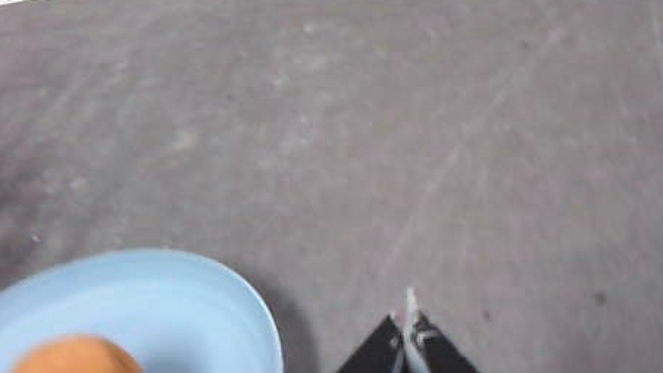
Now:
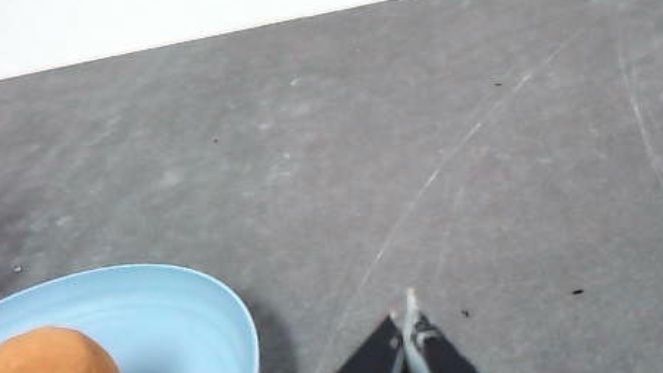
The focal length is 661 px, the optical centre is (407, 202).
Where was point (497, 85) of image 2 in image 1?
[523, 46]
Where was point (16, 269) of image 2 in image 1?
[33, 238]
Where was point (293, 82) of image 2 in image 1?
[307, 29]
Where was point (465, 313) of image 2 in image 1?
[486, 315]
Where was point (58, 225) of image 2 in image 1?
[72, 188]
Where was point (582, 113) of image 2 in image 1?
[612, 87]
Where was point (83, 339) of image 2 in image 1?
[107, 348]
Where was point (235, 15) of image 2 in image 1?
out of view
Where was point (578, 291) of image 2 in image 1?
[601, 298]
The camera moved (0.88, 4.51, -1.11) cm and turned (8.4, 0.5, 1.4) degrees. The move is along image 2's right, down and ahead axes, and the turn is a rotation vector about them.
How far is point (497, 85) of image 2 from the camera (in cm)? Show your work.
Match in image 1: (523, 46)
Lens distortion: small
Corrected for the turn = (523, 46) rotated by (-8.4, -0.5, -1.4) degrees = (512, 143)
Shift in y = 143 - 85 = 58 px
Pixels from centre = 143 - 202 = -59 px
Depth = (focal length * move down - pixels from centre * move ahead) / shift = (661 * 4.51 - (-59) * (-1.11)) / 58 = (2981.11 - 65.49) / 58 = 2915.62 / 58 = 50.3 cm
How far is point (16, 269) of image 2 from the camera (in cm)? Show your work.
Match in image 1: (33, 238)
Lens distortion: small
Corrected for the turn = (33, 238) rotated by (-8.4, -0.5, -1.4) degrees = (20, 347)
Shift in y = 347 - 269 = 78 px
Pixels from centre = 347 - 202 = 145 px
Depth = (focal length * move down - pixels from centre * move ahead) / shift = (661 * 4.51 - 145 * (-1.11)) / 78 = (2981.11 - (-160.95)) / 78 = 3142.06 / 78 = 40.3 cm
